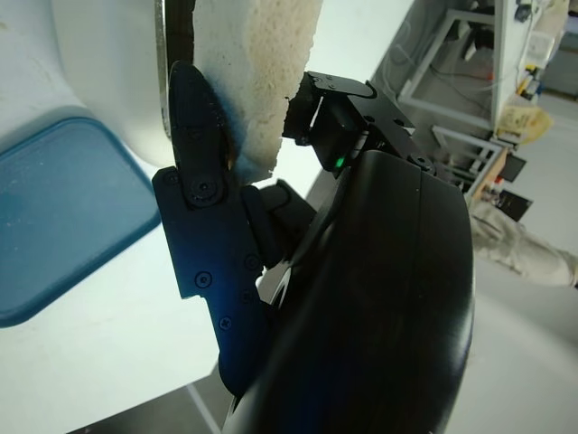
Point (91, 257) nearer to the lens than point (36, 169)? Reply YES or NO. -> NO
From point (91, 257), how far is the blue tray located at (63, 217)? Reply in plain English. -> From point (91, 257) to the blue tray located at (63, 217) it is 7 cm.
Pick the nearer of point (126, 125) and the blue tray located at (63, 217). Reply in plain English. -> Between the blue tray located at (63, 217) and point (126, 125), the nearer to the camera turns out to be point (126, 125).
How far into the scene is point (194, 317), counting from the camera? Reply in plain English. -> Point (194, 317) appears at a camera distance of 57 cm.
how about point (139, 217), is it farther than 20 cm from the camera
Reply YES or NO. -> YES
which one closer to camera, point (23, 223) or point (506, 407)? Reply in plain English. -> In this photo, of point (23, 223) and point (506, 407), the one closer to the camera is point (23, 223).
